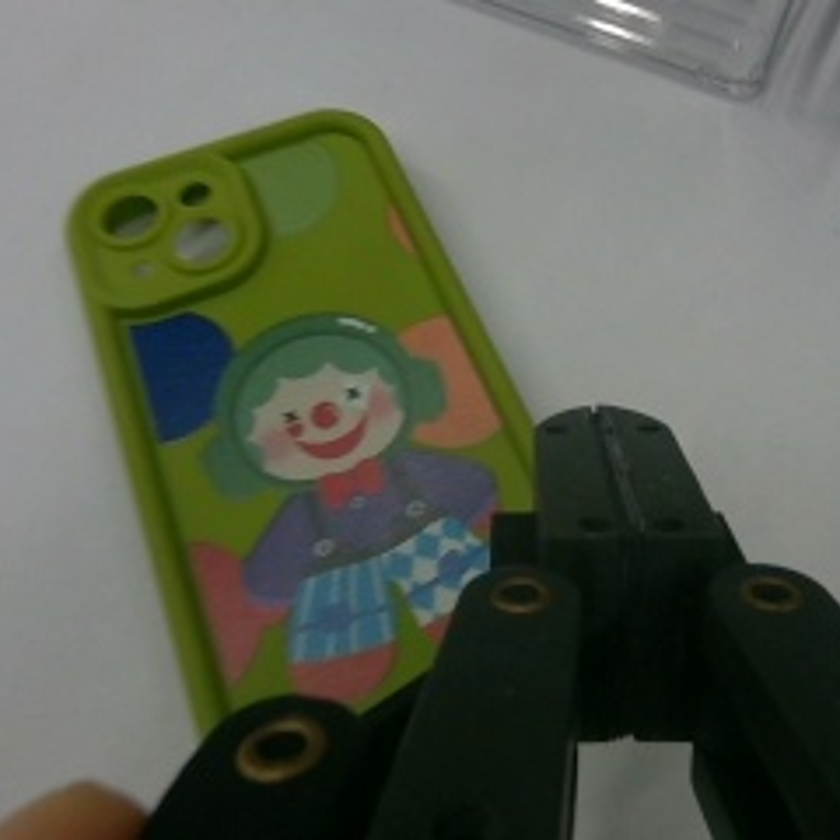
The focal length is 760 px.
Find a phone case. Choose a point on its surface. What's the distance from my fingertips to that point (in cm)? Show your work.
Where the fingertips would meet: at (600, 470), depth ≈ 11.4 cm
Phone case: at (320, 411), depth ≈ 15.4 cm
Forward = object depth - fingertip depth = 15.4 - 11.4 = 4.0 cm
Right of the fingertips ≈ -5.3 cm
Down from the fingertips ≈ -0.9 cm
Straight-line distance = √(forward² + right² + down²) = √(4.0² + (-5.3)² + (-0.9)²) = 6.7 cm
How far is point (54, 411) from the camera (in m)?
0.166
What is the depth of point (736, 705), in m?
0.065
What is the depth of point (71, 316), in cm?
17.6
